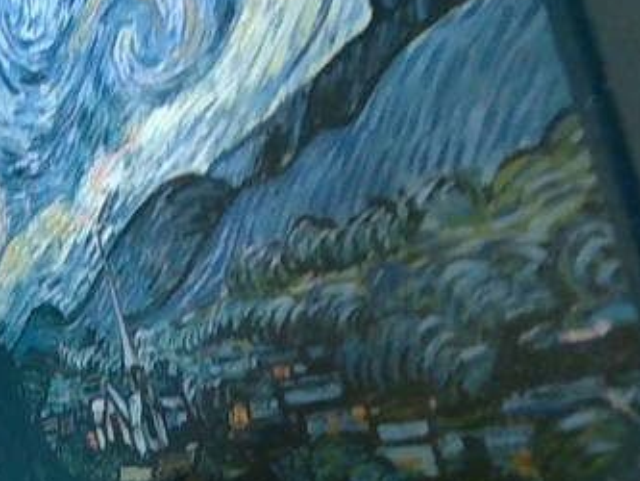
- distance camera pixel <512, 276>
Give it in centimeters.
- The depth at pixel <512, 276> is 7.2 centimetres.
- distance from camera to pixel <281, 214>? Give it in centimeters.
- Pixel <281, 214> sits 8.9 centimetres from the camera.
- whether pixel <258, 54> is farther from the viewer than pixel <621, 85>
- Yes
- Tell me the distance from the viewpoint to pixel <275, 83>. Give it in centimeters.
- Looking through the camera, pixel <275, 83> is about 8.8 centimetres away.
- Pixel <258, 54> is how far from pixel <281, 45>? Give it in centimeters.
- The distance from pixel <281, 45> to pixel <258, 54> is 0.4 centimetres.
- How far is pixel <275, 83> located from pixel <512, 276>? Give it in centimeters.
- In the real scene, pixel <275, 83> and pixel <512, 276> are separated by 3.5 centimetres, point to point.
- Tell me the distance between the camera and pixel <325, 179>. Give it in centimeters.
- Along the camera's viewing axis, pixel <325, 179> is 8.5 centimetres out.
